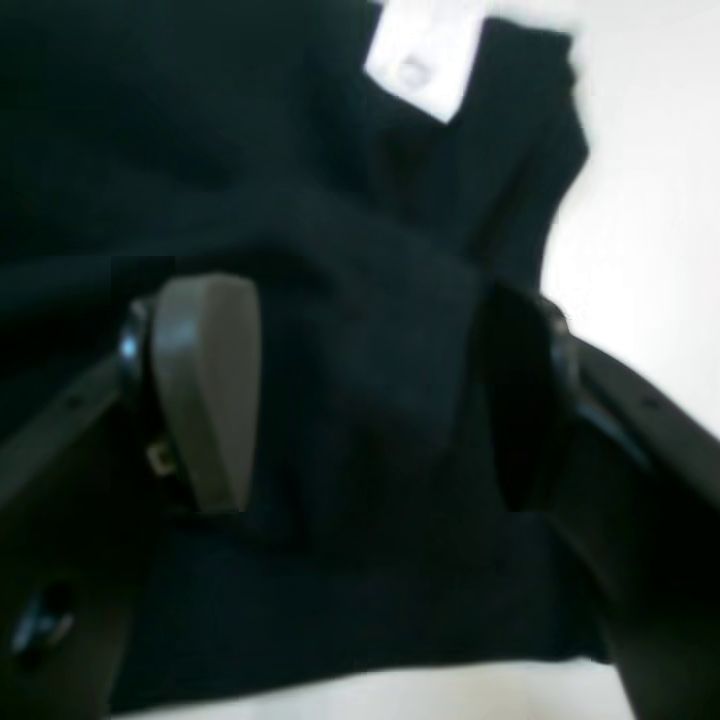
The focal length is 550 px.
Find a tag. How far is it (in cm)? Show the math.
Location: (426, 54)
Opposite edges: (374, 35), (473, 63)
Size in pixels = sqrt((473 - 374)^2 + (63 - 35)^2) = 103 px
Real size: about 3.8 cm
Distance = focal length * real size / size in pixels = 550 * 3.8 / 103 = 20.3 cm
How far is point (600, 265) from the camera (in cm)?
21.4
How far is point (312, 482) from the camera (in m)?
0.185
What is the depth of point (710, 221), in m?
0.224
